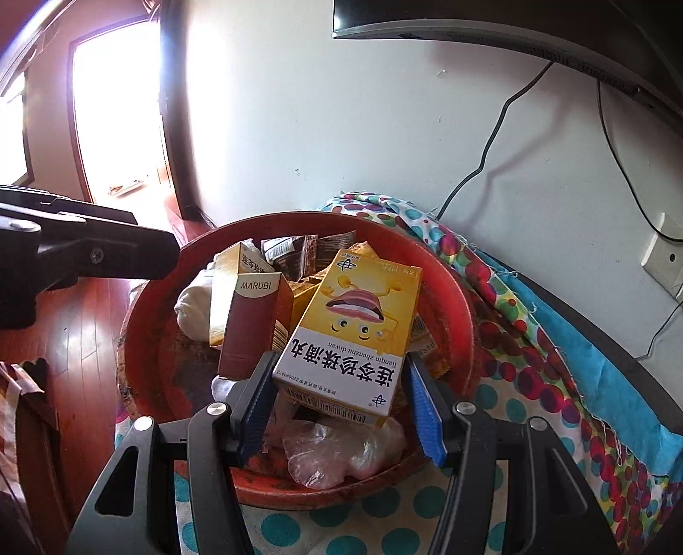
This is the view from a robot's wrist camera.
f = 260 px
Which of these two is further from the camera: the spot at pixel 491,396, the spot at pixel 349,356?
A. the spot at pixel 491,396 B. the spot at pixel 349,356

A

From the camera's point of view, is the spot at pixel 516,155 or the spot at pixel 535,120 farther away?
A. the spot at pixel 516,155 B. the spot at pixel 535,120

A

Give me the range from the camera to the spot at pixel 278,430.
A. 5 inches B. 1 inch C. 3 inches D. 2 inches

A

